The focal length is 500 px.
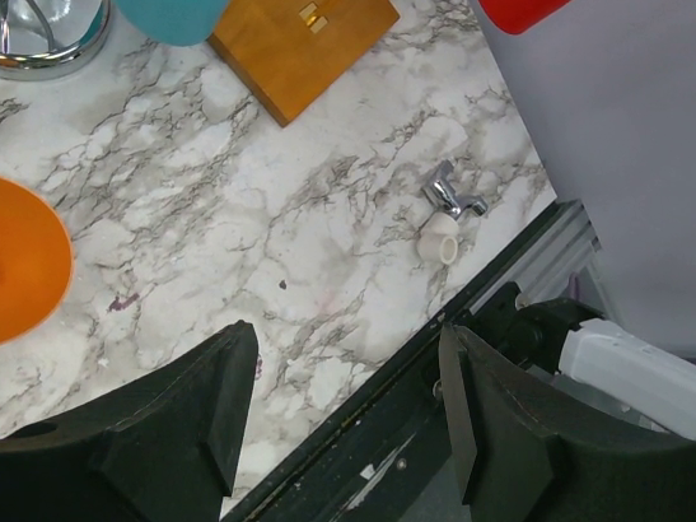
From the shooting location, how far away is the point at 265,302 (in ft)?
1.605

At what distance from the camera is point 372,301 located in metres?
0.555

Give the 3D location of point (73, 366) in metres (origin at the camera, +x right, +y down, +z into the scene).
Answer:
(-0.218, 0.083, 0.400)

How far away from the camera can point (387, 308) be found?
1.856ft

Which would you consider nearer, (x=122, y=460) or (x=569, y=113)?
(x=122, y=460)

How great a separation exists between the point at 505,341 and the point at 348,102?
1.054 feet

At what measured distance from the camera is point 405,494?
0.551 metres

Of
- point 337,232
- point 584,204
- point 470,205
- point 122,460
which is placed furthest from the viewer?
point 584,204

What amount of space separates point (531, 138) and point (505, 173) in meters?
0.103

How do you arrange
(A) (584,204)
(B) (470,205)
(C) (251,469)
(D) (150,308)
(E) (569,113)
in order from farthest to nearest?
(A) (584,204) > (E) (569,113) > (B) (470,205) > (C) (251,469) > (D) (150,308)

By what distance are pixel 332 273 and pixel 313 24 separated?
0.260 metres

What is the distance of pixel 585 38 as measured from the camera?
63.1 cm

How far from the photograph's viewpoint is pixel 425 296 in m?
0.596

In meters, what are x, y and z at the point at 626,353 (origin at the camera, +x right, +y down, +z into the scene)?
(0.262, 0.087, 0.453)

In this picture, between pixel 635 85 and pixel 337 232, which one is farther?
pixel 635 85

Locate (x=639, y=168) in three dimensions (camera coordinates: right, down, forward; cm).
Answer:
(40.2, -12.7, 66.9)

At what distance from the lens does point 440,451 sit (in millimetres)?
583

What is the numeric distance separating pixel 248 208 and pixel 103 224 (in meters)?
0.128

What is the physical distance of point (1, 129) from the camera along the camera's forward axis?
1.286 feet

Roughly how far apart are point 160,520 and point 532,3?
1.512 feet

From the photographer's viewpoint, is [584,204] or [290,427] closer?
[290,427]

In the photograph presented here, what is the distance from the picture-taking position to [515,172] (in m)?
0.705

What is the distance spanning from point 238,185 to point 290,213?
0.194 ft
